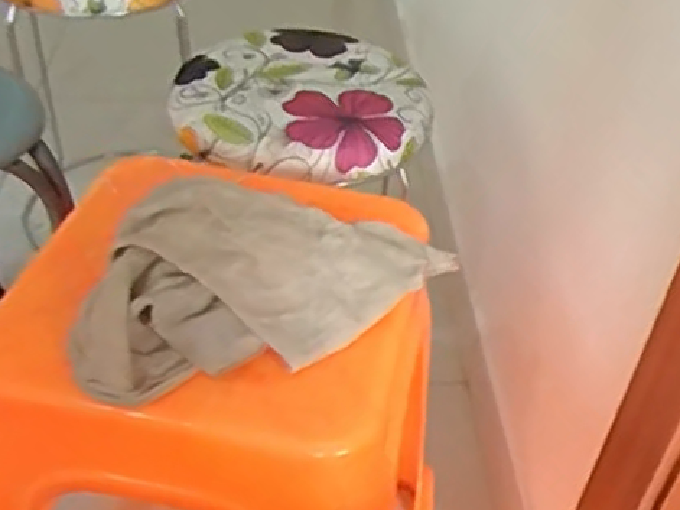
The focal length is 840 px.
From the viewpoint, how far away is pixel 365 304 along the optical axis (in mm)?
594

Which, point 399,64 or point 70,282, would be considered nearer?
point 70,282

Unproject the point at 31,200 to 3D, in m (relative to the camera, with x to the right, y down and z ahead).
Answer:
(-0.417, -0.074, 1.174)

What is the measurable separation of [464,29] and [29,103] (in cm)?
66.4

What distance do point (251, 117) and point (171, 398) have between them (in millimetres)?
354

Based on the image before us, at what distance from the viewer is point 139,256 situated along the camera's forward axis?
57.3cm

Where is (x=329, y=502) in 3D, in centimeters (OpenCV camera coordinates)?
(-0.7, 16.3, 55.6)

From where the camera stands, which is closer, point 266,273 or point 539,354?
point 266,273

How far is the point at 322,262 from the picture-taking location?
0.591 meters

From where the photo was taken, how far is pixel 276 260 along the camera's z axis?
0.581m

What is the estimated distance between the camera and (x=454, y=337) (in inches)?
45.22

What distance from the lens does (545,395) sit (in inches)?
34.07

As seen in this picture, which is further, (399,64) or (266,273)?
(399,64)

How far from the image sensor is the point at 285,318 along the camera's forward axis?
22.48 inches

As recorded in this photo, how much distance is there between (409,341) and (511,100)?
1.739 feet

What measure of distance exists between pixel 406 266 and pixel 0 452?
30.3cm

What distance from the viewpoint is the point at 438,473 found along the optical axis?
1.114m

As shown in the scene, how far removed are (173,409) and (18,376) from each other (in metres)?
0.102

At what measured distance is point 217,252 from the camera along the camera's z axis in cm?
57.1

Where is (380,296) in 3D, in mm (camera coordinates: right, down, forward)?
(29, 30, 598)

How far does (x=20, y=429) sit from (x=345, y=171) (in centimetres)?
37.4
